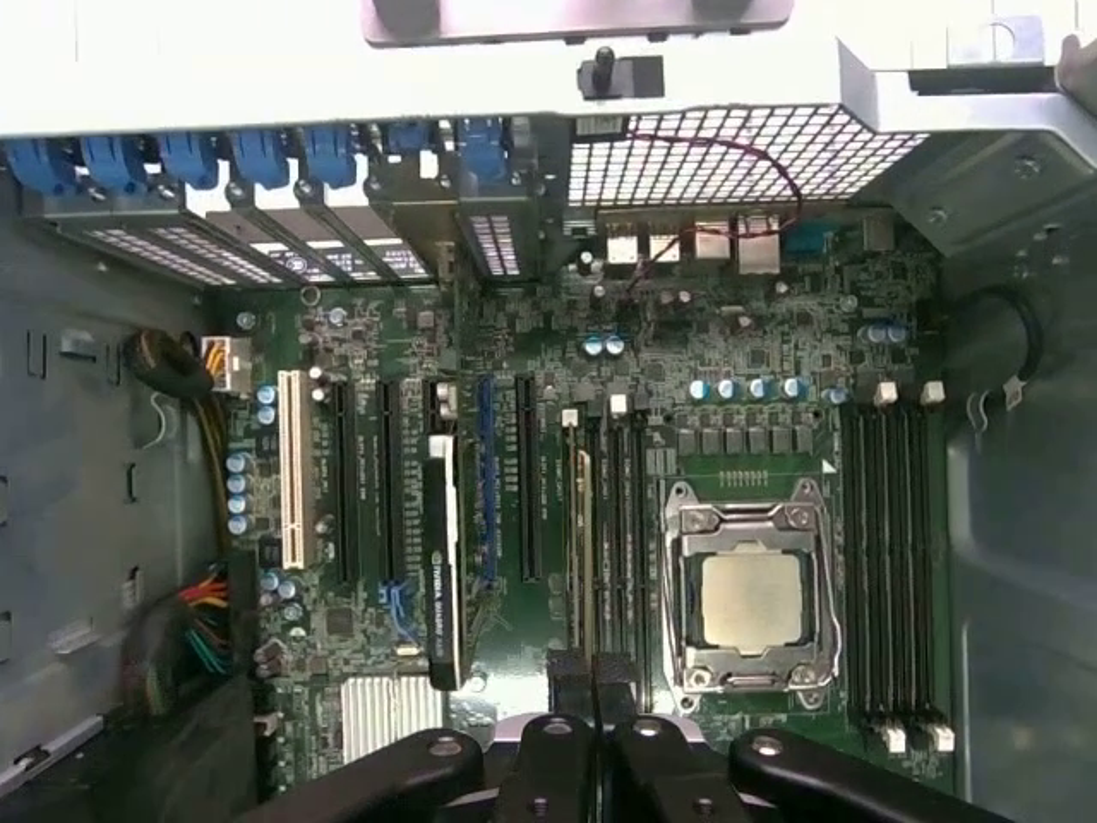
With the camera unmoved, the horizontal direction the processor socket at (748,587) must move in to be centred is left.
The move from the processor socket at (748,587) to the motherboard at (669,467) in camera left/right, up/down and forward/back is 1.3 inches left, 2.0 inches up and 0.3 inches forward.
